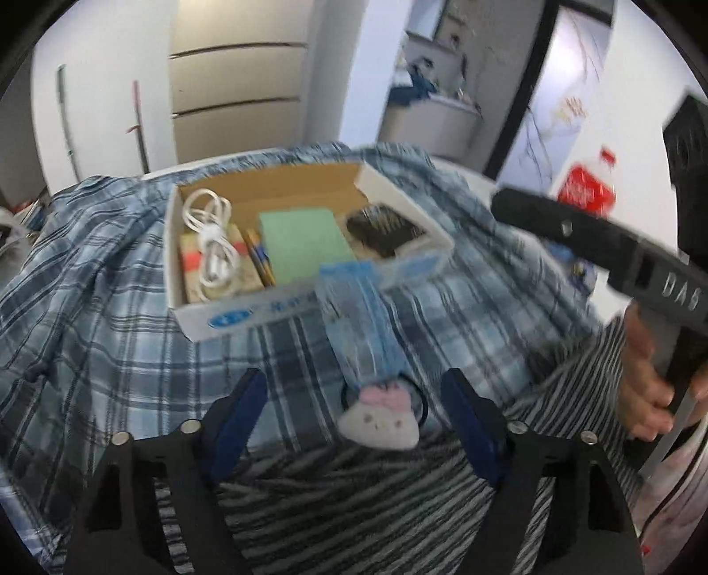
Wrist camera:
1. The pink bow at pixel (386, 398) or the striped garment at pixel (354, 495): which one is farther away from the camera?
The pink bow
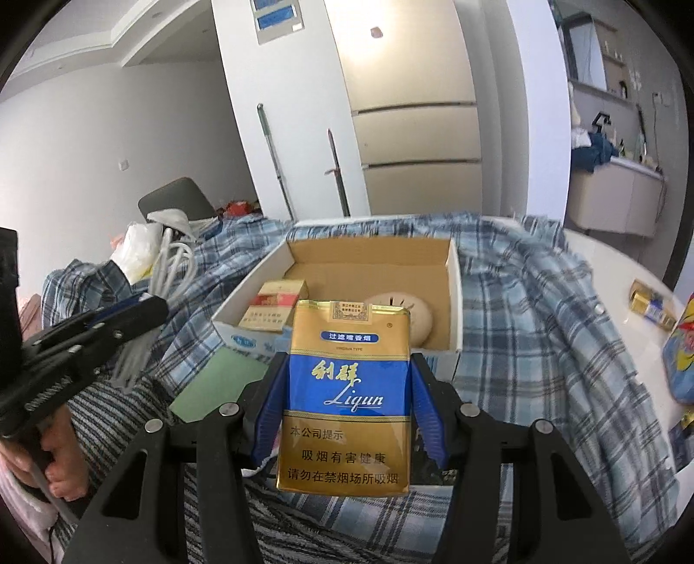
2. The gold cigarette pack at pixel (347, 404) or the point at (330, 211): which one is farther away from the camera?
The point at (330, 211)
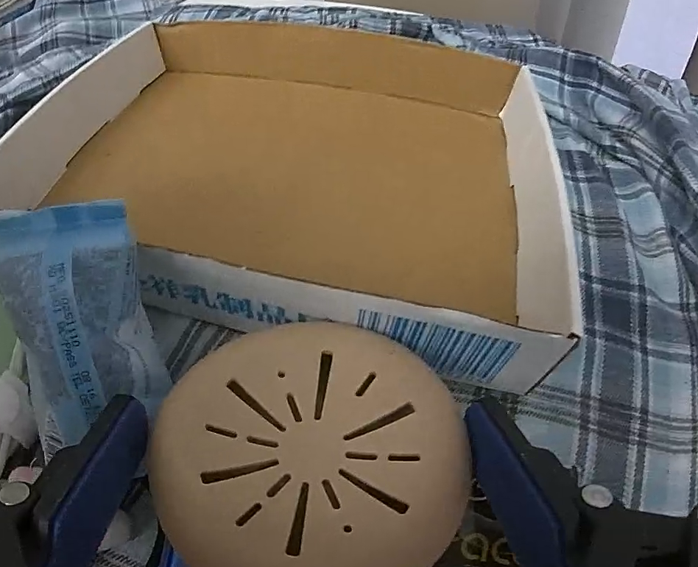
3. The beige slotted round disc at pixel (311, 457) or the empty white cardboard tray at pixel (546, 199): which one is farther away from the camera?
The empty white cardboard tray
